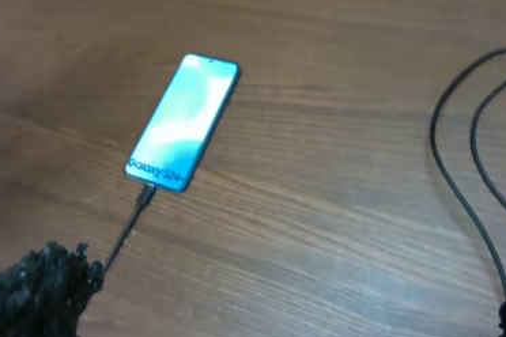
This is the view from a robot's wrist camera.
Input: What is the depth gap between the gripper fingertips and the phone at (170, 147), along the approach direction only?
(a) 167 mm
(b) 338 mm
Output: b
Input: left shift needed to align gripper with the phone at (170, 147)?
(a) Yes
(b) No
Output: a
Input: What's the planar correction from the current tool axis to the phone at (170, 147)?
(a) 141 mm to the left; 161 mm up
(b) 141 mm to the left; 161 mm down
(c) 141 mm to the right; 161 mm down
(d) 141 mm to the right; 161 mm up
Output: b
